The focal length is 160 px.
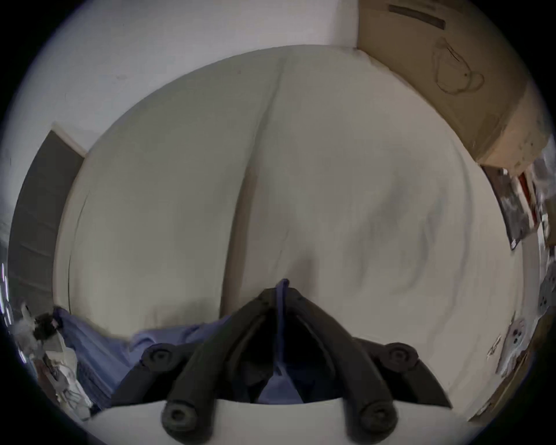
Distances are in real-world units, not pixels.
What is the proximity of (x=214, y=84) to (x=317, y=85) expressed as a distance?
213 millimetres

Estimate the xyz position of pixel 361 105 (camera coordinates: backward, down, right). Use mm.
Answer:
(-173, -166, 118)

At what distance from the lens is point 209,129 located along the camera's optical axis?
7.36 inches

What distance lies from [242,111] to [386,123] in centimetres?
19.7

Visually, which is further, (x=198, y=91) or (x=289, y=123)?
(x=198, y=91)

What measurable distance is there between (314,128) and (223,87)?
214mm

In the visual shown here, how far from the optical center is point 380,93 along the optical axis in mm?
184

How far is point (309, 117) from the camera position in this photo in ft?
0.559

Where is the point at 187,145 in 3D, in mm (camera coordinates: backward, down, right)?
(-186, -105, -123)

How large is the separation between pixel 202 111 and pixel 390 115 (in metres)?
0.287

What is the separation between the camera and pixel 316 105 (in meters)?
0.177

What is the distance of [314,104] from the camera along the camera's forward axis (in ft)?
0.584

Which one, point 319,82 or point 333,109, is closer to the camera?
point 333,109

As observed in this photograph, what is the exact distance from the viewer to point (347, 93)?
0.607 ft

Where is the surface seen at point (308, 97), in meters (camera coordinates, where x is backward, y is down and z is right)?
(-0.185, -0.177, 0.044)

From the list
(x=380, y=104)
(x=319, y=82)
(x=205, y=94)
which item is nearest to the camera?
(x=380, y=104)

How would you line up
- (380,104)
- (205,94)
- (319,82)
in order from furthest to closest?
(205,94) > (319,82) > (380,104)

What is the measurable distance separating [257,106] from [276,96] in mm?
34

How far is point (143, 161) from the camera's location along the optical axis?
18.8cm

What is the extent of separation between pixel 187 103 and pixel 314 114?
251 millimetres

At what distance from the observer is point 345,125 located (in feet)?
0.542

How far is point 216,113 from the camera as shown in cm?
19.6
